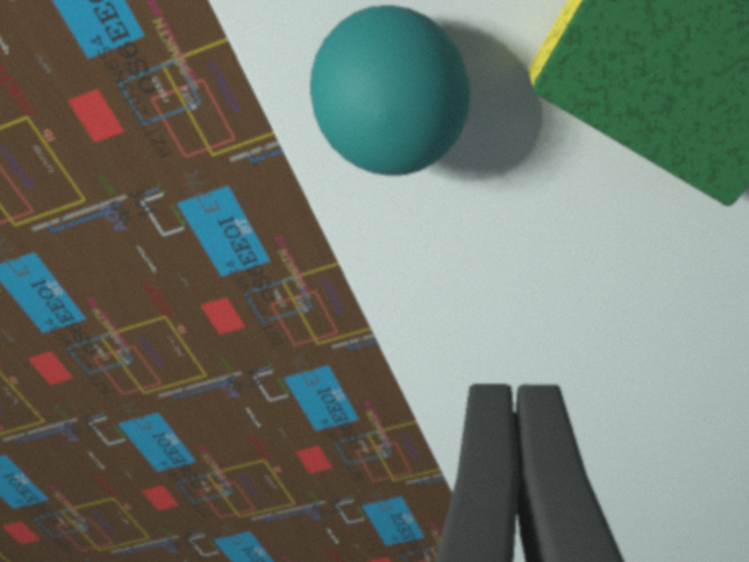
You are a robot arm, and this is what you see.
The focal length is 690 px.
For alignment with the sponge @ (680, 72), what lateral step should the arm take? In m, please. Something like 0.081m to the right.
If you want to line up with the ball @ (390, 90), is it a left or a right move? I'd say left.
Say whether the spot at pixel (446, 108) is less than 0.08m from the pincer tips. no
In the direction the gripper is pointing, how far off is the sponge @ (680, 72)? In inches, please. 8.0in along the approach axis.
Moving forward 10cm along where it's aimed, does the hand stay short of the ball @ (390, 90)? yes
